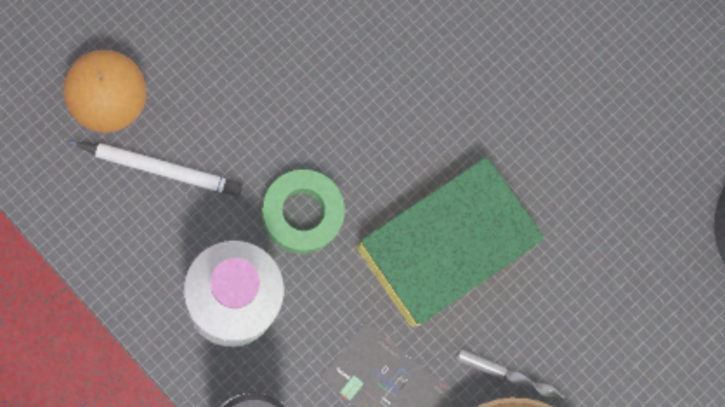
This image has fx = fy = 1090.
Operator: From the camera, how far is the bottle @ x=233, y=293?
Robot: 0.656 m
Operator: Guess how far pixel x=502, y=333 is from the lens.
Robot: 0.825 m
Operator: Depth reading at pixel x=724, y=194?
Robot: 0.855 m
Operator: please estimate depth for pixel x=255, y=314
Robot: 0.685 m
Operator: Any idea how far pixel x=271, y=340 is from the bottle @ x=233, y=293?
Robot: 0.152 m
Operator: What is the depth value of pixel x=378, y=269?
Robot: 0.793 m
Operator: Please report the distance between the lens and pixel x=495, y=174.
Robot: 0.812 m
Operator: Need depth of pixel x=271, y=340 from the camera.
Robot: 0.801 m
